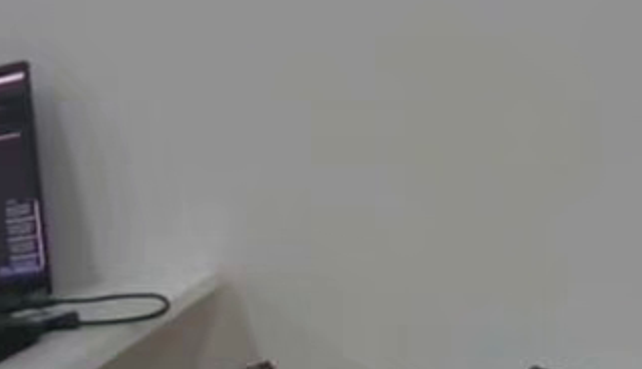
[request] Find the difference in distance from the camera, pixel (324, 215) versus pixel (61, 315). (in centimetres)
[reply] 11.5 cm.
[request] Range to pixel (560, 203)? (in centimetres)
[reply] 63.3 cm.
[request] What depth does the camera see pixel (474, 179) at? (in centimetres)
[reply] 65.5 cm.
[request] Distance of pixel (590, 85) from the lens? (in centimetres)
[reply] 62.3 cm.
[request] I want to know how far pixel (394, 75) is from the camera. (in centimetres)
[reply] 67.4 cm.
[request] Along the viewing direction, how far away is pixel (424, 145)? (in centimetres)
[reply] 66.7 cm.
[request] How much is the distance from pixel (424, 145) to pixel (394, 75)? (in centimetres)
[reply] 7.7 cm.
